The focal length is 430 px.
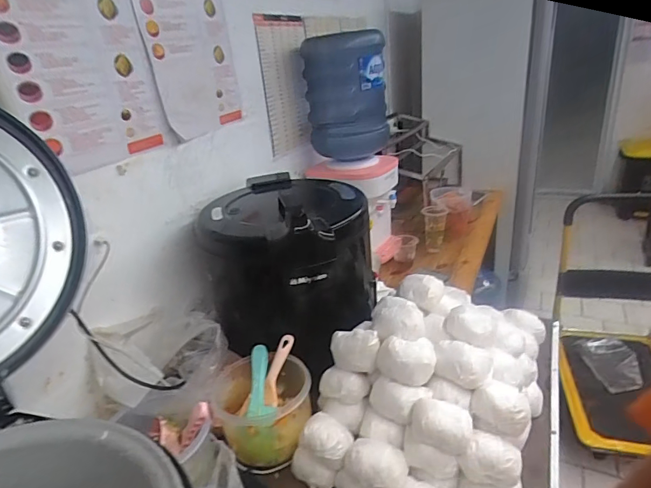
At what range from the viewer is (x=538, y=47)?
180.2 centimetres

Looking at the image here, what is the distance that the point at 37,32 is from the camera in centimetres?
71.4

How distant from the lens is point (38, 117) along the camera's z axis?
2.380ft

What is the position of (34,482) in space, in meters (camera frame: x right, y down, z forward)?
(-0.318, 0.261, 0.465)

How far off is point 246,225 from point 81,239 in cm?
35.8

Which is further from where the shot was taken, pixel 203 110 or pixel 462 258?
pixel 462 258

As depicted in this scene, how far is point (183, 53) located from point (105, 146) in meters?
0.30

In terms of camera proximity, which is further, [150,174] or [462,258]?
[462,258]

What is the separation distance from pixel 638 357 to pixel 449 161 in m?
1.19

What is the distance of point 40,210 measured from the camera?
1.742ft

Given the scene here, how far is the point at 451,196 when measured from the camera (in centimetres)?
161.9

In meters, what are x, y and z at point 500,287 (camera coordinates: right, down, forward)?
(0.901, 0.223, 2.212)

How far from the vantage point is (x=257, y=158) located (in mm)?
1315

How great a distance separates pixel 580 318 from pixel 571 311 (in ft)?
0.31

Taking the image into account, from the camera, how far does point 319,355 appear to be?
3.406 feet

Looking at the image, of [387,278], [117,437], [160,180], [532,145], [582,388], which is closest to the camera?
[117,437]

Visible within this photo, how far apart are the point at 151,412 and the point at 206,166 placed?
588mm

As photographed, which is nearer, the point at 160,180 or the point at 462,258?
the point at 160,180

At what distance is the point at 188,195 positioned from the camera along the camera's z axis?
103.6 cm

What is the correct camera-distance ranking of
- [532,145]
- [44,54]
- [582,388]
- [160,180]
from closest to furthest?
[44,54]
[160,180]
[582,388]
[532,145]

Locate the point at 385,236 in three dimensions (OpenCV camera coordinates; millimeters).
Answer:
(215, -28, 1539)

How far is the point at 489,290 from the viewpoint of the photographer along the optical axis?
7.006ft

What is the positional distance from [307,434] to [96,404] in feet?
1.44
